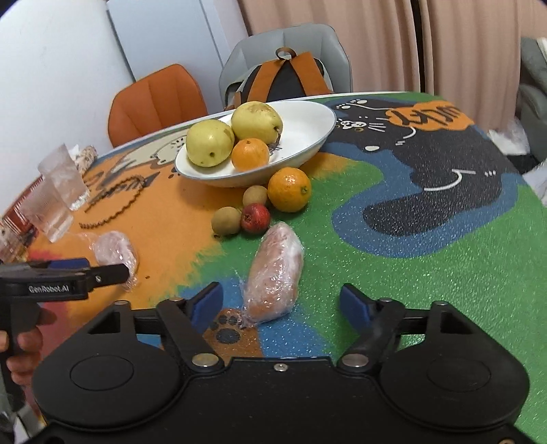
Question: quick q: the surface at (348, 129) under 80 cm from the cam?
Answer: Yes.

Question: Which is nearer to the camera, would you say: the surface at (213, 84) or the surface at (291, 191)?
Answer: The surface at (291, 191).

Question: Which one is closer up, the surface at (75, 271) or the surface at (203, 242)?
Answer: The surface at (75, 271).

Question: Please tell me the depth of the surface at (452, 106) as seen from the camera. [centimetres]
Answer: 33.8 cm.

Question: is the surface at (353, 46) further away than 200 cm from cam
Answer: No.

